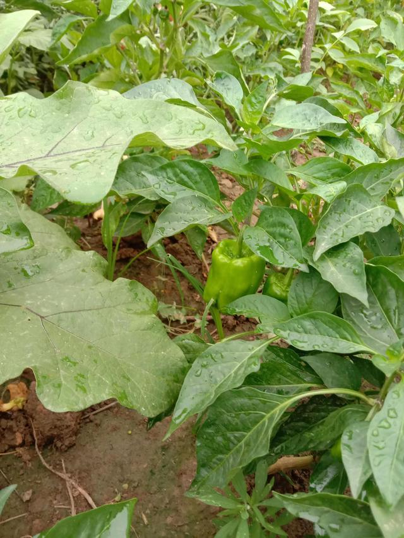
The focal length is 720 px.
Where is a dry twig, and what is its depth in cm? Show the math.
Position in the image: (62, 473)
Opposite edges: (29, 417), (94, 508)
Span in pixels = sqrt((94 - 29)**2 + (508 - 417)**2) = 112 px
Real span ~ 13.3 cm
Depth = focal length * real span / span in pixels = 720 * 13.3 / 112 = 85.5 cm
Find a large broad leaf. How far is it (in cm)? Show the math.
Position in the image: (235, 433)
Opposite edges: (190, 492), (268, 394)
Span in pixels = sqrt((268 - 190)**2 + (492 - 394)**2) = 125 px
Real span ~ 11.8 cm
Depth = focal length * real span / span in pixels = 720 * 11.8 / 125 = 68.0 cm
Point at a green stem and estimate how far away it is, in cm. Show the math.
Position in the image: (217, 321)
Opposite edges: (213, 306), (222, 339)
Span in pixels = sqrt((222 - 213)**2 + (339 - 306)**2) = 34 px
Real span ~ 4.2 cm
Depth = focal length * real span / span in pixels = 720 * 4.2 / 34 = 88.9 cm
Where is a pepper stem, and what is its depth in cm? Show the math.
Position in the image: (240, 241)
Opposite edges: (238, 257), (243, 224)
Span in pixels = sqrt((243 - 238)**2 + (257 - 224)**2) = 33 px
Real span ~ 3.7 cm
Depth = focal length * real span / span in pixels = 720 * 3.7 / 33 = 80.7 cm
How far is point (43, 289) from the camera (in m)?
0.762
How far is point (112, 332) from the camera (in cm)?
73.8
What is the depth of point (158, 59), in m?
1.059
